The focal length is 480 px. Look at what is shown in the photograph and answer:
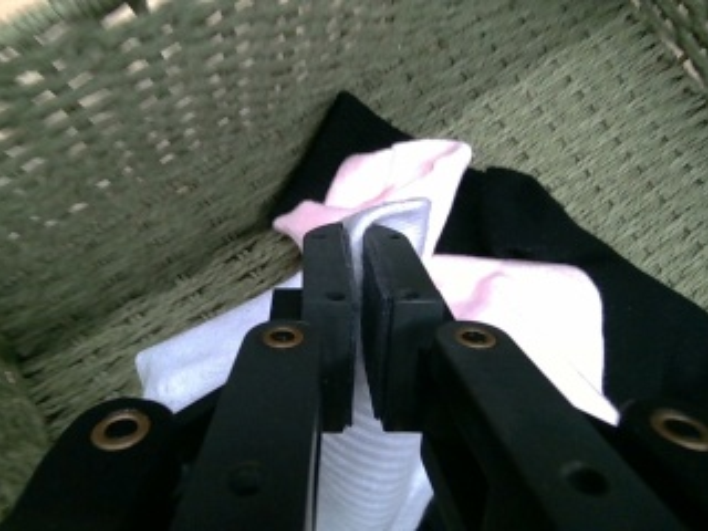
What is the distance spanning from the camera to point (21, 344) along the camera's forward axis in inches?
7.58

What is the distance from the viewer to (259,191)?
22.7 cm

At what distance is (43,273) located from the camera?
0.200 meters

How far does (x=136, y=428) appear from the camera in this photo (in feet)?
0.204

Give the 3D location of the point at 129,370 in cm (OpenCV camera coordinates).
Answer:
(-9.7, 4.5, 19.9)

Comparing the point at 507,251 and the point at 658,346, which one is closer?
the point at 507,251

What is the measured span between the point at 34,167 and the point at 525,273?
0.638 ft

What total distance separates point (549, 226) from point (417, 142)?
7.2 centimetres

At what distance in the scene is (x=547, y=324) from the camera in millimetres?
202

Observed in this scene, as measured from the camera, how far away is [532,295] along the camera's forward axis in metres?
0.207

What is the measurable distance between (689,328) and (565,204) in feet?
0.269

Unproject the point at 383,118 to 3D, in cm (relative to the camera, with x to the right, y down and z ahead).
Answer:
(1.5, -7.6, 24.7)

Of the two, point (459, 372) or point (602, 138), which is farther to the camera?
point (602, 138)

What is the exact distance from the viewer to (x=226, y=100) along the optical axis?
0.611ft

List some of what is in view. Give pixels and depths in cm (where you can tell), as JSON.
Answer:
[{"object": "black cloth", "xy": [647, 319], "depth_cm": 23.9}, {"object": "white cloth", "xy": [370, 454]}, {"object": "pink cloth", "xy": [503, 293], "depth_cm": 20.1}]

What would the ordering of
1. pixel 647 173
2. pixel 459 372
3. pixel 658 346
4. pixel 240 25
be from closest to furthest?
1. pixel 459 372
2. pixel 240 25
3. pixel 658 346
4. pixel 647 173

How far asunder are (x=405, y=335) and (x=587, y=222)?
8.10 inches

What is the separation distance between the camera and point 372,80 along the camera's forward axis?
9.79 inches
